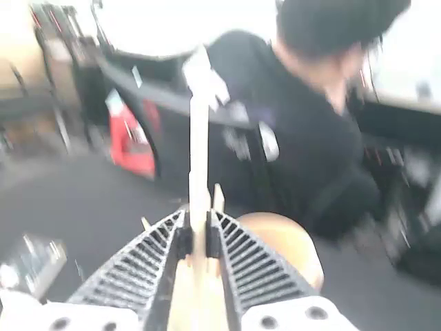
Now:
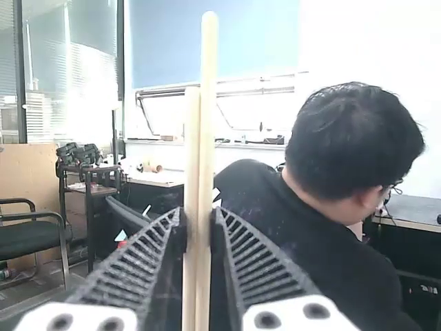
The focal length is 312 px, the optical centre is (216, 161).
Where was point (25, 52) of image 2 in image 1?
out of view
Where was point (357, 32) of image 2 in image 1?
out of view
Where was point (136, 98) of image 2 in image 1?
out of view
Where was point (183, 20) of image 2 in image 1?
out of view
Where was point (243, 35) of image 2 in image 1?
out of view
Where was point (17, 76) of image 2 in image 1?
out of view
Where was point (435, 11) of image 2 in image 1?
out of view
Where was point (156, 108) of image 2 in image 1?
out of view
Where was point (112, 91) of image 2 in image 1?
out of view
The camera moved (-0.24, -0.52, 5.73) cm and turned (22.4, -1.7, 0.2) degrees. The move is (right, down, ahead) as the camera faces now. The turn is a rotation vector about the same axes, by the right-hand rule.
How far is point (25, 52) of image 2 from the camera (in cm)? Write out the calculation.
Same point in image 1: out of view, so can't triangulate
Depth ≈ 255.6 cm
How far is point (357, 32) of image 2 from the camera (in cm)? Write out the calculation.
Same point in image 1: out of view, so can't triangulate
Depth ≈ 205.7 cm
